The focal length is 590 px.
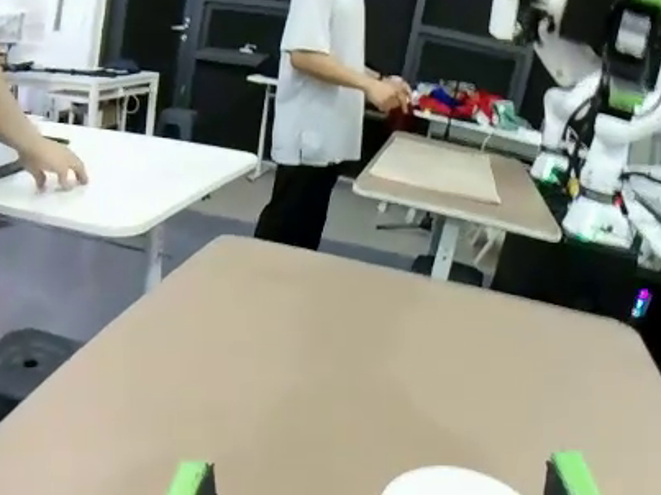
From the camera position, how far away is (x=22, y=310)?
7.571ft

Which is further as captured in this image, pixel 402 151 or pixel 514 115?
pixel 514 115

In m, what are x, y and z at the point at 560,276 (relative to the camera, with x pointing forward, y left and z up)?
(1.658, -0.675, -0.077)

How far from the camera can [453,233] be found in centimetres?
161.6

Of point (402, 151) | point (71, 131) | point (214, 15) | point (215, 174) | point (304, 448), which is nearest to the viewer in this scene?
point (304, 448)

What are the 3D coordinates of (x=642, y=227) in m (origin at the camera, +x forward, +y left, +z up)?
(1.693, -0.976, 0.081)

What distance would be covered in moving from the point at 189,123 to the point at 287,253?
163.60 inches

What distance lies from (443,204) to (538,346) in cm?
95.9

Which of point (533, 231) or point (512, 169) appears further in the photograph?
point (512, 169)

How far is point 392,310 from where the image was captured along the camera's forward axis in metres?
0.673

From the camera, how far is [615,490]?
41.5 cm

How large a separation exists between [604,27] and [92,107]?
343.5 cm

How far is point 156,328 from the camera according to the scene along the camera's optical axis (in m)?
0.564

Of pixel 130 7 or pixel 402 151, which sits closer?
pixel 402 151

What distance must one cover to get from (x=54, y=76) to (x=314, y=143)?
8.176 feet

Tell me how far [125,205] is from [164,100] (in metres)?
4.559

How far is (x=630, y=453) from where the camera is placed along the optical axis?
18.38 inches

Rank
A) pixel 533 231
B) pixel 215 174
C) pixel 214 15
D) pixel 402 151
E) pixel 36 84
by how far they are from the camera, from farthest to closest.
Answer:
pixel 214 15 → pixel 36 84 → pixel 402 151 → pixel 533 231 → pixel 215 174

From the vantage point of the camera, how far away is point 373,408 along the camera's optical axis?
0.489 metres

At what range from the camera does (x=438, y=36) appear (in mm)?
4363

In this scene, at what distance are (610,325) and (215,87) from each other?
470.4 cm

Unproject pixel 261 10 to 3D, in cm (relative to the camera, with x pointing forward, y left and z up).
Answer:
(470.4, 60.0, 198.8)

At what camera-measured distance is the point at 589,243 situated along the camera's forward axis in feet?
5.155
